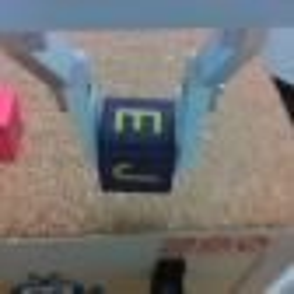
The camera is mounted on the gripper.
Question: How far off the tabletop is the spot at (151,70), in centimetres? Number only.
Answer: 0.0

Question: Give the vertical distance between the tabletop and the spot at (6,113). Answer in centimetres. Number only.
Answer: 3.8

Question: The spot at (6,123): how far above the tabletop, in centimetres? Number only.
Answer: 3.7

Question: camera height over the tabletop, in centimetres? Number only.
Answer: 21.5

